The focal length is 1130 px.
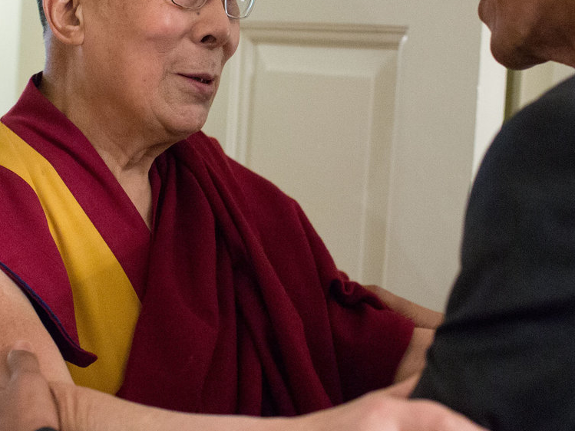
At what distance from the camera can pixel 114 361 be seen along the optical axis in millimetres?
1469

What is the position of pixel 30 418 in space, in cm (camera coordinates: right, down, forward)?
(-24, 19, 111)

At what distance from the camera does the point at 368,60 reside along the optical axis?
223cm

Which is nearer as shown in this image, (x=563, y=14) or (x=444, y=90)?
(x=563, y=14)

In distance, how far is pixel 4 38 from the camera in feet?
13.7

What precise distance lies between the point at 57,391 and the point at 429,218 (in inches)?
42.4

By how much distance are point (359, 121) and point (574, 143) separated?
4.56 feet

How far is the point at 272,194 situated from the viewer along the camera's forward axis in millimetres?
1785

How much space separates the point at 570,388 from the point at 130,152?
912 millimetres

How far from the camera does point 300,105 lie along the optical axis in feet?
7.67

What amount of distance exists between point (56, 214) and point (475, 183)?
0.69 meters

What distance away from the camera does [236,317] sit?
5.16 ft

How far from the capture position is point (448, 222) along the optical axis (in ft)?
6.86

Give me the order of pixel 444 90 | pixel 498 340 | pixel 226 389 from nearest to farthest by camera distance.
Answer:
pixel 498 340 < pixel 226 389 < pixel 444 90

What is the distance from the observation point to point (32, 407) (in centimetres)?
112

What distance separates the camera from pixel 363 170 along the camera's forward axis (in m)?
2.24

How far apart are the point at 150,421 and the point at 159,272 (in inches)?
15.3

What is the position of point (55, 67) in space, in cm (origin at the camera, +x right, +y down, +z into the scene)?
(-33, -21, 164)

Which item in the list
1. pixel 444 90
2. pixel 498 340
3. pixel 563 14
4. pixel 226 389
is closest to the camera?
pixel 498 340

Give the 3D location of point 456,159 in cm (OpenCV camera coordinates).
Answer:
(31, -10, 206)

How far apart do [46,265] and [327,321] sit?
0.46 m

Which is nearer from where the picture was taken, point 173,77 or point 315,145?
point 173,77

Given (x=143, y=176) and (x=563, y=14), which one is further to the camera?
(x=143, y=176)
